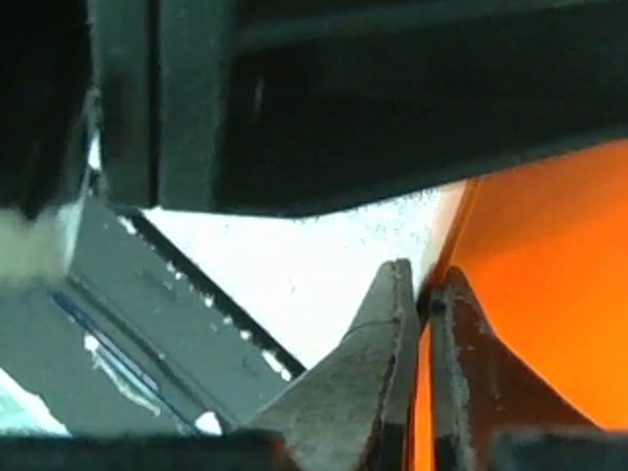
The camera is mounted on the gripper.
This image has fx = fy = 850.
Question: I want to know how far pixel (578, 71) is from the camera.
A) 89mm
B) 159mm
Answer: A

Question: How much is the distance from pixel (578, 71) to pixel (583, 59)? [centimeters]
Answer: 0.2cm.

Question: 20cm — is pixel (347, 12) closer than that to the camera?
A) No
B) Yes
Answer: B

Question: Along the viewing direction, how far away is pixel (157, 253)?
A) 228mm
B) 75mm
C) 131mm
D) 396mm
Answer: D

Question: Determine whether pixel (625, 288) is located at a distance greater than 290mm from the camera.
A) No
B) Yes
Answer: A

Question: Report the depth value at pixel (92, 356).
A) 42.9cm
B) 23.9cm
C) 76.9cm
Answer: A

